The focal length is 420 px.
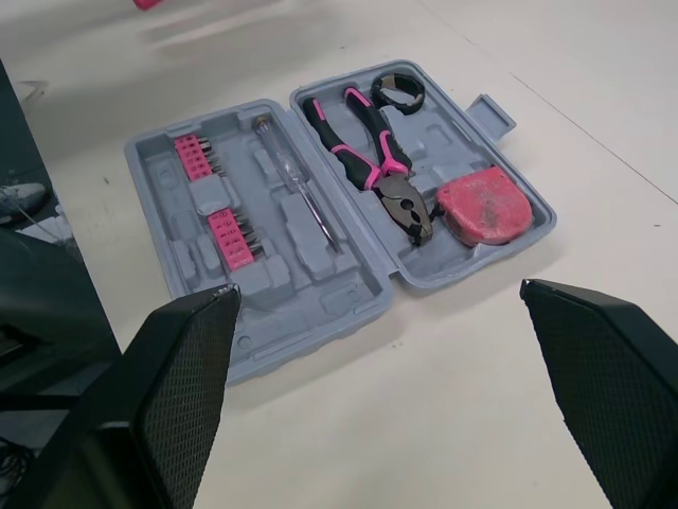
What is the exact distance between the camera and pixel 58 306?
14.97 inches

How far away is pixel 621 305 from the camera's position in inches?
2.88

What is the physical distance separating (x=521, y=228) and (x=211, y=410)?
0.249 m

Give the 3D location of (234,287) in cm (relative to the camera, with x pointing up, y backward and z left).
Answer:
(-0.7, -10.1, 2.6)

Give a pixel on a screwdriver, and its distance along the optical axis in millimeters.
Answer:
(302, 190), 299 millimeters

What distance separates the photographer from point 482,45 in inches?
17.25

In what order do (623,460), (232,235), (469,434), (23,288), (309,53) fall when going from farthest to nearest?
(309,53) → (23,288) → (232,235) → (469,434) → (623,460)

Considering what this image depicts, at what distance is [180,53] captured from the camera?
0.406 metres

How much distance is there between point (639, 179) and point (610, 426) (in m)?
0.363

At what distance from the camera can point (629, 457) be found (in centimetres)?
6.6

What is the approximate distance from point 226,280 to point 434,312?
13.6 centimetres

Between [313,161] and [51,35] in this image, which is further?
[51,35]

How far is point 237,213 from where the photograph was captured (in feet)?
0.945

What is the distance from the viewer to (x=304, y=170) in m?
0.307

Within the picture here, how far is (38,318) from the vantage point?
37.1 centimetres

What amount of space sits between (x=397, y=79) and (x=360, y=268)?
19.5 centimetres

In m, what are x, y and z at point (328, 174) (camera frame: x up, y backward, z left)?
(0.062, -0.303, 0.009)
